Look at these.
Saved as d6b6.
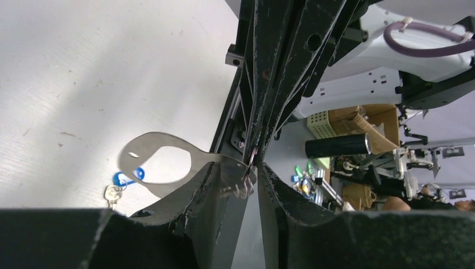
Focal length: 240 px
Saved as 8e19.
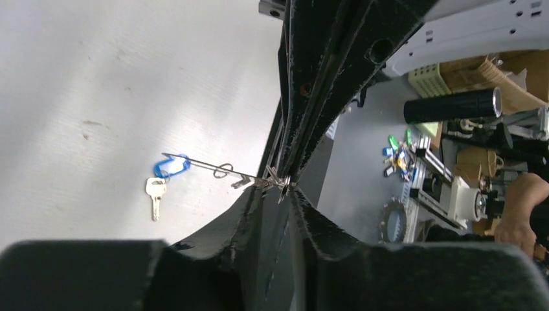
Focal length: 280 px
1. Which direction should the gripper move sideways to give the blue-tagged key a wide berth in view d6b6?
right
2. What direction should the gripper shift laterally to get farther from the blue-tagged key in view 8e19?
right
